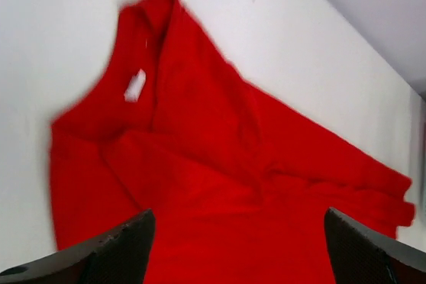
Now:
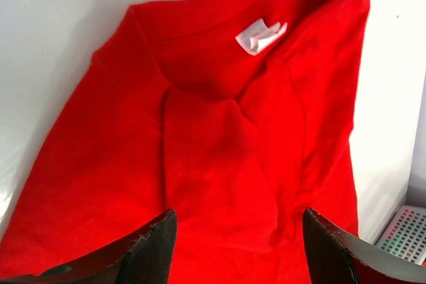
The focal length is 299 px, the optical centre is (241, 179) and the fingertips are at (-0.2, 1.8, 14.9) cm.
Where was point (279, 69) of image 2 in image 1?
[166, 94]
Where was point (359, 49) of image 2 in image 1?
[213, 47]
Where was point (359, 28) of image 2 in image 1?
[202, 37]
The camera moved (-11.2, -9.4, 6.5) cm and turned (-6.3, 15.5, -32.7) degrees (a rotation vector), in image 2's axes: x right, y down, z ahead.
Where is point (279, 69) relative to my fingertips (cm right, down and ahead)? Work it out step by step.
Same point in image 1: (166, 94)
Lens distortion: small
With the camera's turn undone = (166, 94) rotated by (6.3, -15.5, 32.7) degrees = (150, -6)
Parallax in x = 150 - 279 = -129 px
Pixels from centre = 150 - 241 = -91 px
Depth = (focal length × move right - pixels from centre × move ahead) / parallax = (299 × (-11.2) - (-91) × 6.5) / (-129) = (-3348.8 - (-591.5)) / (-129) = -2757.3 / (-129) = 21.4 cm
Right of the camera = (x - centre x) × depth / focal length = (279 - 241) × 21.4 / 299 = 2.7 cm
Down from the camera = (y - centre y) × depth / focal length = (69 - 179) × 21.4 / 299 = -7.9 cm
From the fingertips = (right, down, depth) - fingertips = (2.7, -7.9, 21.4) - (-0.2, 1.8, 14.9) = (2.9, -9.7, 6.5) cm
Between the fingers? no
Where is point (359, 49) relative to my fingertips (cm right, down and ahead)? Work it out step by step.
Same point in image 1: (213, 47)
Lens distortion: small
With the camera's turn undone = (213, 47) rotated by (6.3, -15.5, 32.7) degrees = (223, -14)
Parallax in x = 223 - 359 = -136 px
Pixels from centre = 223 - 241 = -18 px
Depth = (focal length × move right - pixels from centre × move ahead) / parallax = (299 × (-11.2) - (-18) × 6.5) / (-136) = (-3348.8 - (-117)) / (-136) = -3231.8 / (-136) = 23.8 cm
Right of the camera ≈ 9.5 cm
Down from the camera ≈ -10.5 cm
From the fingertips = (right, down, depth) - fingertips = (9.5, -10.5, 23.8) - (-0.2, 1.8, 14.9) = (9.7, -12.3, 8.9) cm
Between the fingers? no
